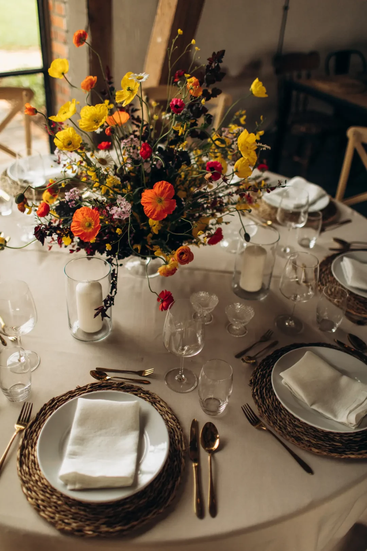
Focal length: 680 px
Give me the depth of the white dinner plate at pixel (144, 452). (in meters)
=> 1.342 m.
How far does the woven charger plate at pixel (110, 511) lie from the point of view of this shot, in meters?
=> 1.248 m.
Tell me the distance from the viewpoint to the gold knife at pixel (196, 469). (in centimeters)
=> 134.2 cm.
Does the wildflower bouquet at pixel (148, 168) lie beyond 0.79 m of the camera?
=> Yes.
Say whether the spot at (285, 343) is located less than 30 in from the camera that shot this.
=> No.
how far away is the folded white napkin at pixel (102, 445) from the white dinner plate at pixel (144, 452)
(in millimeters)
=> 86 mm.
